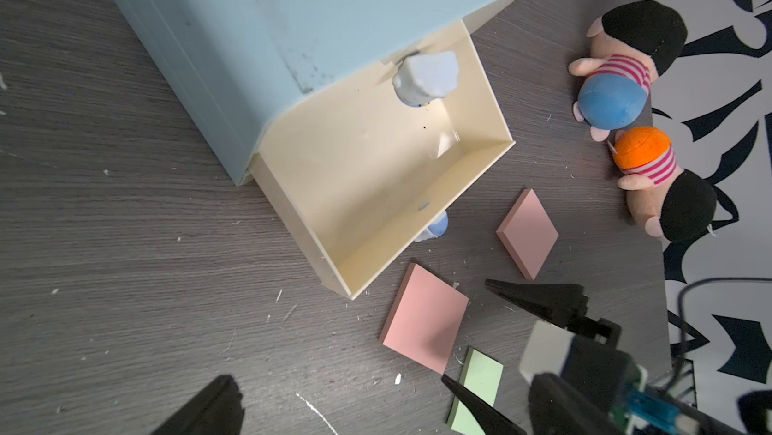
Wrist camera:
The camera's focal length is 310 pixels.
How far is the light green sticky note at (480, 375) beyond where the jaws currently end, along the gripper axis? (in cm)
16.8cm
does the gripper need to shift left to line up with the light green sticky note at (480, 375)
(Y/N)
N
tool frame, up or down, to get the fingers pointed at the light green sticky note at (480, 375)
down
